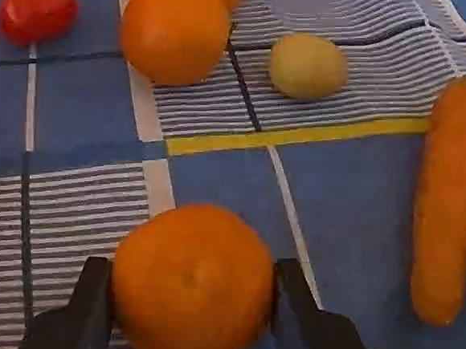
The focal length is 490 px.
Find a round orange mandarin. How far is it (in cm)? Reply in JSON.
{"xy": [192, 287], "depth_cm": 10.3}
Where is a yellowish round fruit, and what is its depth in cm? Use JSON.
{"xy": [307, 65], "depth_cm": 16.7}
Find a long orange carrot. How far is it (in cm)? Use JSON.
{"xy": [457, 197], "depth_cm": 13.4}
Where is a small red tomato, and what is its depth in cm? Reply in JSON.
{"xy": [35, 9], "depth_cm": 17.0}
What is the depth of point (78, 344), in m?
0.084
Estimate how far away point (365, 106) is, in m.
0.178
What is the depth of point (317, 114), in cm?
17.4
